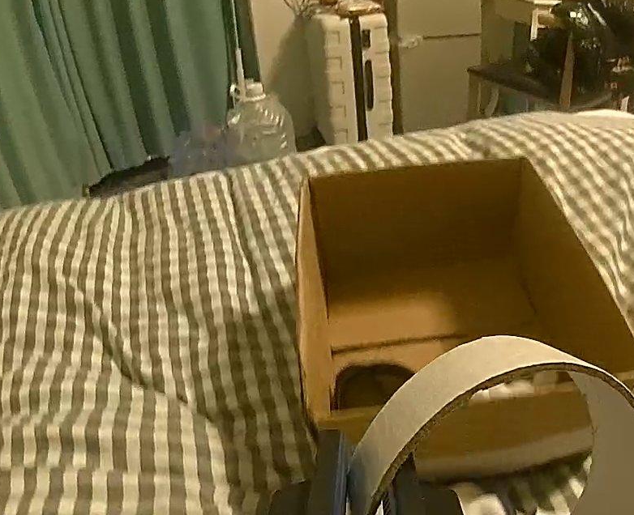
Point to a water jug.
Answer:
(257, 125)

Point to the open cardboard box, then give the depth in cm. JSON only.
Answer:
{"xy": [572, 270], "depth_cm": 30.8}

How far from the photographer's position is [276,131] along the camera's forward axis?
177.8cm

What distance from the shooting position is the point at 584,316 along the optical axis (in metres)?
0.294

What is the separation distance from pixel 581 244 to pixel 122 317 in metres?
0.391

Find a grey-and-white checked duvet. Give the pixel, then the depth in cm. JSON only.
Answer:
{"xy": [70, 372], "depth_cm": 35.5}

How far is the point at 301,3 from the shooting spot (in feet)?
6.948

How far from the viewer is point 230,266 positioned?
484mm

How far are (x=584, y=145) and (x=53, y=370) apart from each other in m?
0.574

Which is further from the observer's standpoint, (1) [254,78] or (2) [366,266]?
(1) [254,78]

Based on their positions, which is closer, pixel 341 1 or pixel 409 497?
pixel 409 497

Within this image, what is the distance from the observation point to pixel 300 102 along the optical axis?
236.6cm

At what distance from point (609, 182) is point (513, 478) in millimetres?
337

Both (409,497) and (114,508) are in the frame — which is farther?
(114,508)

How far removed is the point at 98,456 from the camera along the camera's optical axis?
0.276 m

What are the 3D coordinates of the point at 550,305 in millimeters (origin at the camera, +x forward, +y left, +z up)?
(353, -180, -34)

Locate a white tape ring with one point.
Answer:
(608, 453)

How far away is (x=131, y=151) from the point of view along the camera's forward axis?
2.301 metres

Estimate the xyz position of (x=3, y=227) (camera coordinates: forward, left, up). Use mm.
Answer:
(488, 359, 45)

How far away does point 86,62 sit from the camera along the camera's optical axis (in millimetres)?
1997

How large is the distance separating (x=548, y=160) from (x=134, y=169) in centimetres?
219.7
